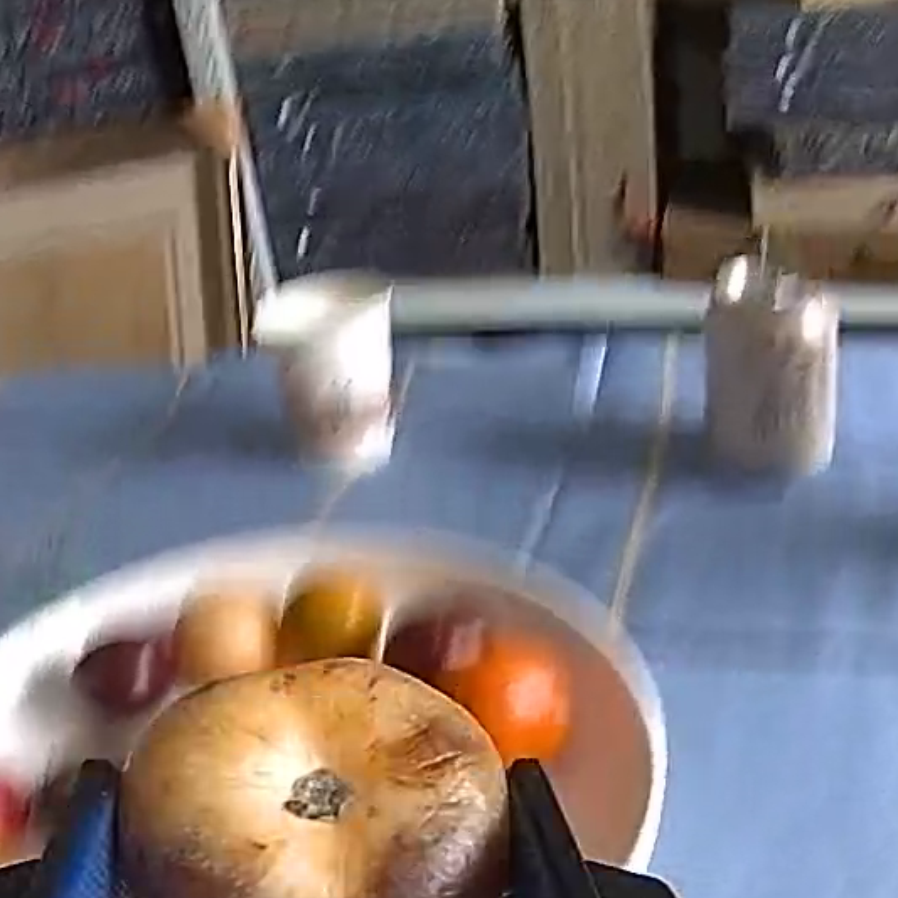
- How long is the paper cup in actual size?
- 4.1 in
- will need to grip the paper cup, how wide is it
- 2.3 in
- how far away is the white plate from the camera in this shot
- 14.9 in
